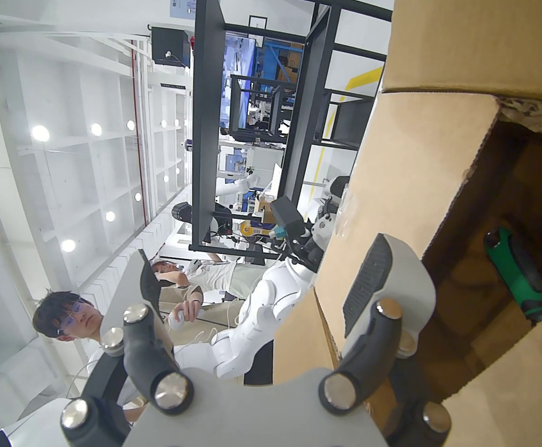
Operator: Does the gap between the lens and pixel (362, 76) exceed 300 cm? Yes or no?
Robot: no
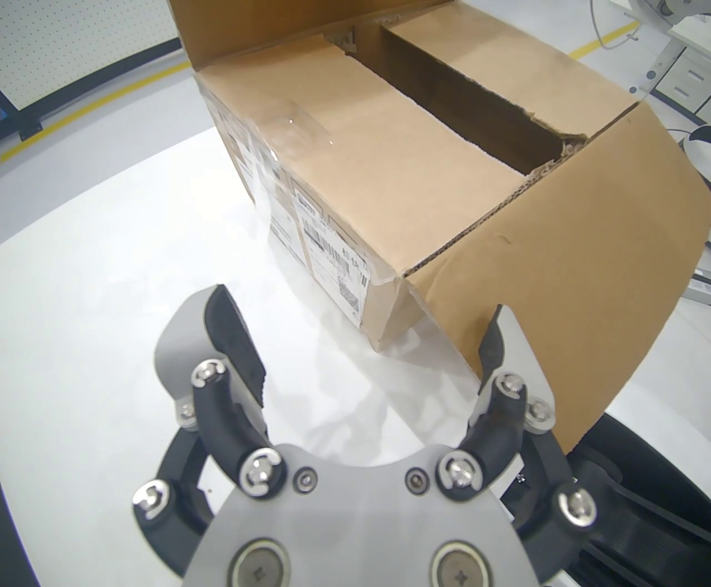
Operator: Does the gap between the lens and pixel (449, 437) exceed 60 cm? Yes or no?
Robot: no
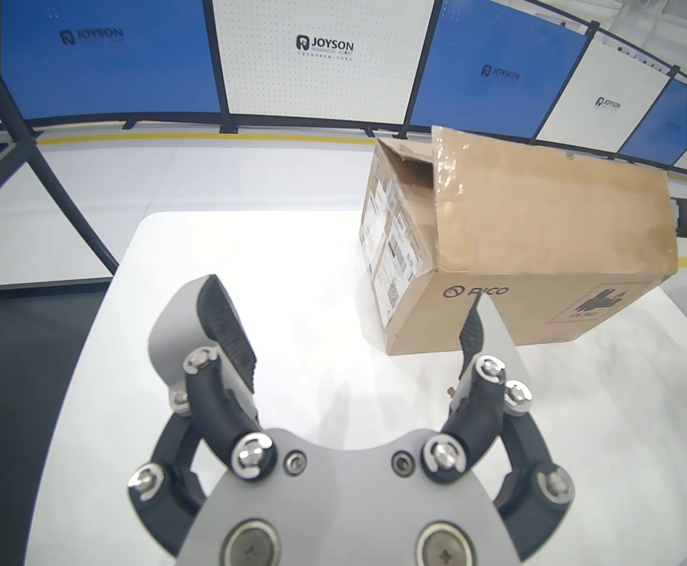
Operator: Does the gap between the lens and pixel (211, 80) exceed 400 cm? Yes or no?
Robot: no
